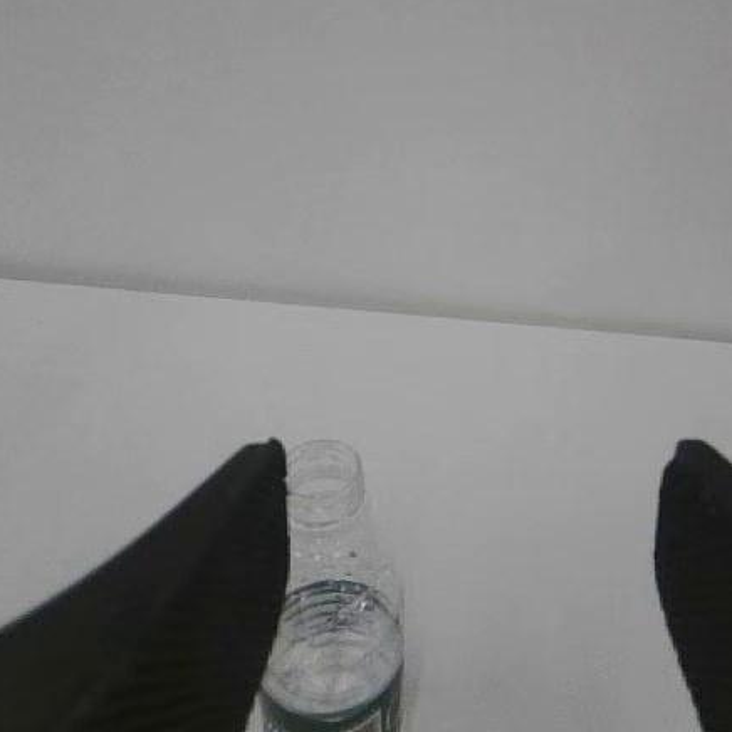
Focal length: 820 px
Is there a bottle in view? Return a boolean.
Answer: True
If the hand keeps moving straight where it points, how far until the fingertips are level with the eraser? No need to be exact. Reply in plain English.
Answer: There isn't an eraser in this view.
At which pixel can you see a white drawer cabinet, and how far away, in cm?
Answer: The camera can't see the white drawer cabinet from here.
